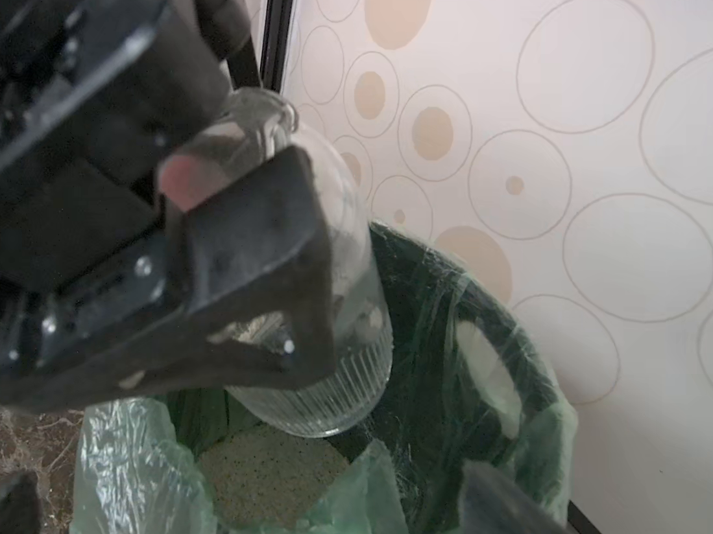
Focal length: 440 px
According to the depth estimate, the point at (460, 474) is 27.6 centimetres from the camera.
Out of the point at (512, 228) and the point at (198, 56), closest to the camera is the point at (198, 56).
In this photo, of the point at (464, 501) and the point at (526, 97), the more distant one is the point at (526, 97).
